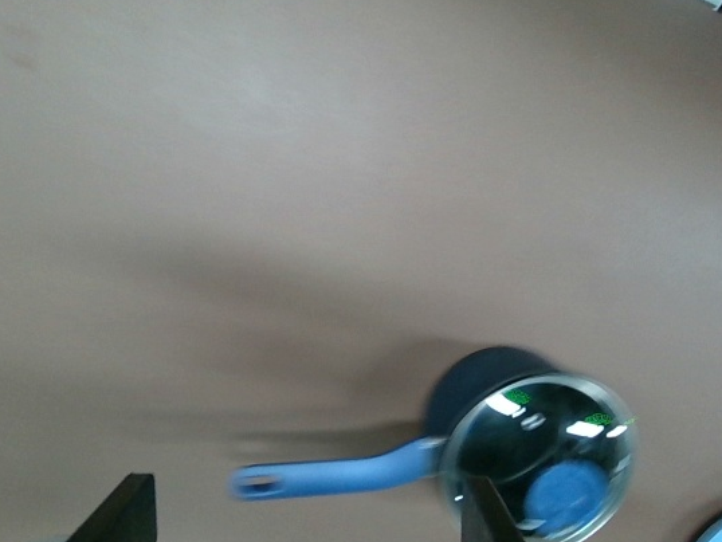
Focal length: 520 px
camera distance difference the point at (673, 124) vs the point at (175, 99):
0.077 meters
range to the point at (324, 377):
0.495 meters
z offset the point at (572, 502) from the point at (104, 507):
0.319 meters
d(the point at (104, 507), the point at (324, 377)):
0.375 meters
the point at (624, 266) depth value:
0.526 meters
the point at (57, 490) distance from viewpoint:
0.471 meters
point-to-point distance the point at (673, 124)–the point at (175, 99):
0.456 meters
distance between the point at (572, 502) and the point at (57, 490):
0.470 meters
